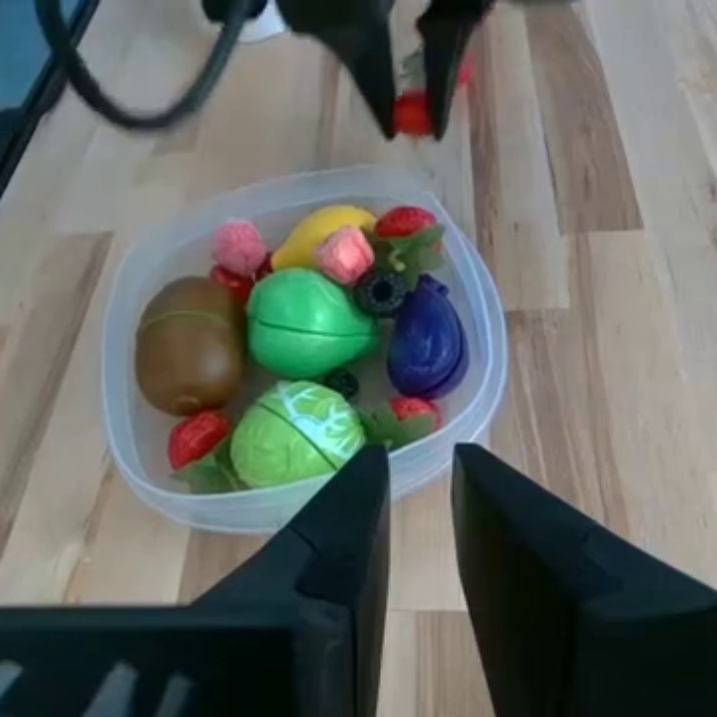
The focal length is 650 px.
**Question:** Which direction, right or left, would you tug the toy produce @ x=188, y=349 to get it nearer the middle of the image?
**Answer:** Right

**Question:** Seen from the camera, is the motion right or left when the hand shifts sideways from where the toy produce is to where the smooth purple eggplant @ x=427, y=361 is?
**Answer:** Right

